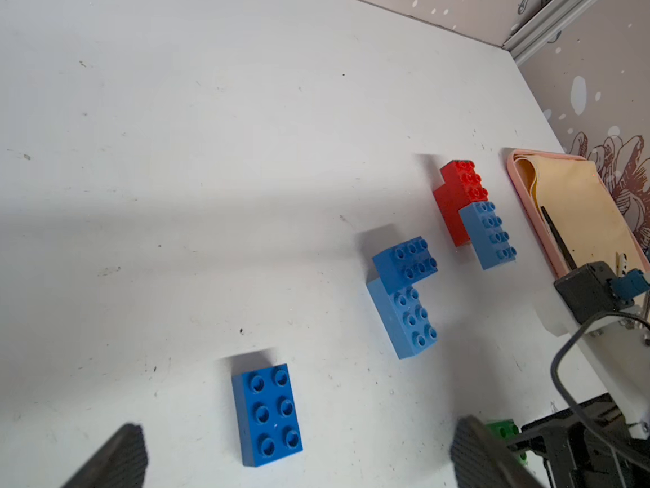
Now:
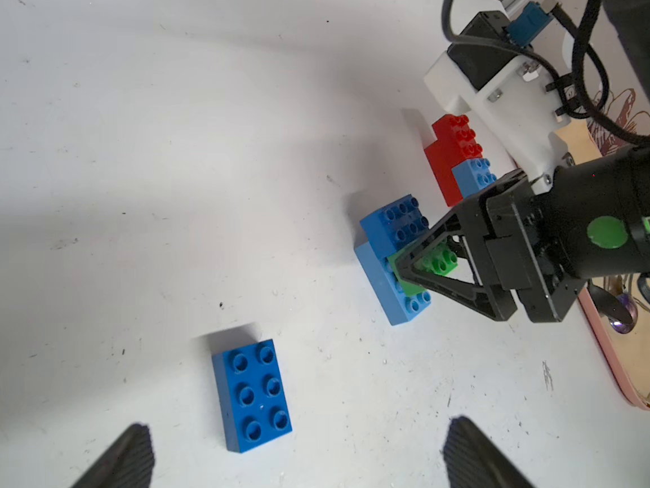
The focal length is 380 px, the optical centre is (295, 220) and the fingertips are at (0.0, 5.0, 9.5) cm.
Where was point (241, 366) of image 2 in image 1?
[258, 386]
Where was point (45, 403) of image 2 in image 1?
[88, 411]
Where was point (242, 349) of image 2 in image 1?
[259, 371]
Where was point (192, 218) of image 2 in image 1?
[218, 251]
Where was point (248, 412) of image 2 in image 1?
[263, 430]
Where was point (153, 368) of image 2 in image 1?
[180, 385]
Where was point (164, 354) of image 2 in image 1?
[190, 373]
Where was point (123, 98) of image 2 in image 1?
[163, 144]
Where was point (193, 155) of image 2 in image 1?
[221, 195]
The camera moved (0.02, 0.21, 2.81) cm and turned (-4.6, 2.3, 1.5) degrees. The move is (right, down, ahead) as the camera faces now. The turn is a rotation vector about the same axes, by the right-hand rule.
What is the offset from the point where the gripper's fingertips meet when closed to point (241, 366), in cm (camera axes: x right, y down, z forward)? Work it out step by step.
Same point in image 1: (258, 386)
Lens distortion: small, but non-square pixels can throw off triangulation
Estimated depth ≈ 20.9 cm
Right of the camera ≈ -2.9 cm
Down from the camera ≈ 7.5 cm
Offset = (right, down, depth) − fingertips = (-2.9, 7.5, 20.9) − (0.0, 5.0, 9.5) = (-2.9, 2.5, 11.4) cm
Between the fingers? no
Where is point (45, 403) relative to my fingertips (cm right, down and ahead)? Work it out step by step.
Same point in image 1: (88, 411)
Lens distortion: small
Corrected for the turn = (88, 411) rotated by (4.6, -2.3, -1.5) degrees = (81, 383)
Parallax in x = 81 − 45 = 36 px
Pixels from centre = 81 − 295 = -214 px
Depth = (focal length × move right − pixels from centre × move ahead) / parallax = (380 × 0.02 − (-214) × 2.81) / 36 = (7.6 − (-601.34)) / 36 = 608.94 / 36 = 16.9 cm
Right of the camera ≈ -11.1 cm
Down from the camera ≈ 7.6 cm
Offset = (right, down, depth) − fingertips = (-11.1, 7.6, 16.9) − (0.0, 5.0, 9.5) = (-11.1, 2.6, 7.4) cm
Between the fingers? no
